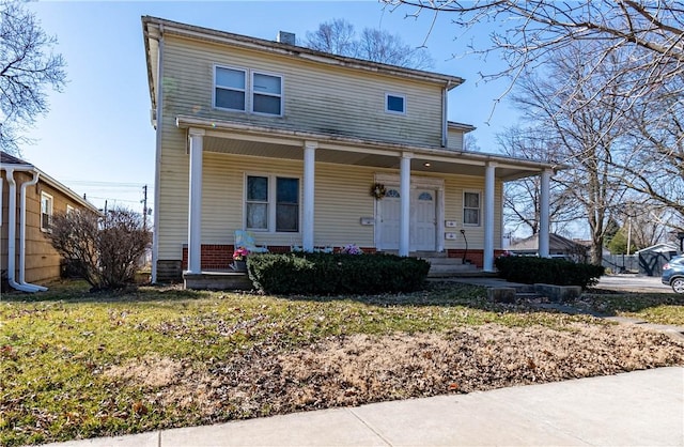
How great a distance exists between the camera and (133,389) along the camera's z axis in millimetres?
3793

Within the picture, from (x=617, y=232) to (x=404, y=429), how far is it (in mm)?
51261

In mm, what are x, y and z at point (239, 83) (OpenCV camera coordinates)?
(-2770, -3785, 12500)

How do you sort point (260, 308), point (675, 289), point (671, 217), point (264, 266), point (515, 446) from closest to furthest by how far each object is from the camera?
point (515, 446)
point (260, 308)
point (264, 266)
point (675, 289)
point (671, 217)

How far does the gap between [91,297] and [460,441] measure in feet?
25.6

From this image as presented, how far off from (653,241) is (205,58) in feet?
193

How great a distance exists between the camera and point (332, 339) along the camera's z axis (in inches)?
217

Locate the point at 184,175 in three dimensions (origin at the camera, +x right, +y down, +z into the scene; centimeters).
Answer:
(-398, -120, 1163)

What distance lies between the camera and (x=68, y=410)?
343 centimetres

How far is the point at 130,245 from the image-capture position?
380 inches

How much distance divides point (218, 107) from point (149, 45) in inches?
95.6

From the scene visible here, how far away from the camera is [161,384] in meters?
3.90

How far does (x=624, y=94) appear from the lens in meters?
5.32

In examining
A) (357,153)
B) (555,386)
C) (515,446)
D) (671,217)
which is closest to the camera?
(515,446)

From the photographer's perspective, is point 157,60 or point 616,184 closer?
point 157,60

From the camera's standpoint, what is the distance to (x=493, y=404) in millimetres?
3912

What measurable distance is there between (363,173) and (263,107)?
136 inches

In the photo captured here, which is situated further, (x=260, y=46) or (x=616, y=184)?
(x=616, y=184)

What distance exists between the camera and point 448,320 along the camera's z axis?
684 cm

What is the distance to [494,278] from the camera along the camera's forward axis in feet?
41.2

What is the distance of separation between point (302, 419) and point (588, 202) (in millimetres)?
20790

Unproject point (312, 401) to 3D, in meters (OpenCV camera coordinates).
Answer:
(-0.24, 1.46, 3.79)

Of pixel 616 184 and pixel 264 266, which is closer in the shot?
pixel 264 266
